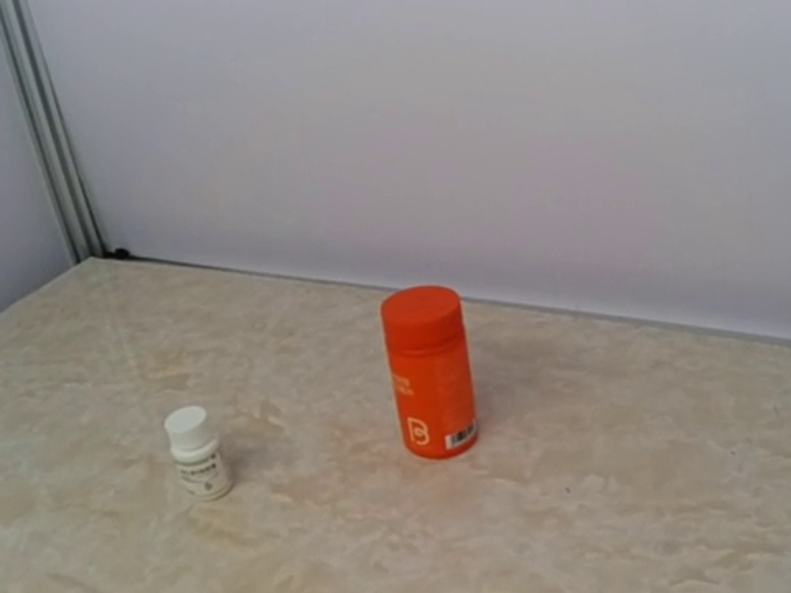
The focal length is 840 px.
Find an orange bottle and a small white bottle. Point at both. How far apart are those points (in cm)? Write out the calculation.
Orange bottle: pixel (427, 350), depth: about 51.8 cm
Small white bottle: pixel (193, 437), depth: about 53.0 cm
Difference across the image: about 16.3 cm
Depth difference = 53.0 - 51.8 = 1.2 cm
Distance = sqrt(difference across the image^2 + depth difference^2) = sqrt(16.3^2 + 1.2^2) = 16.3 cm
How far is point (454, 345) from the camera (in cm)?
52.7
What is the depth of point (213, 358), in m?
0.722
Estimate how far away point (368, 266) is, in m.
0.837
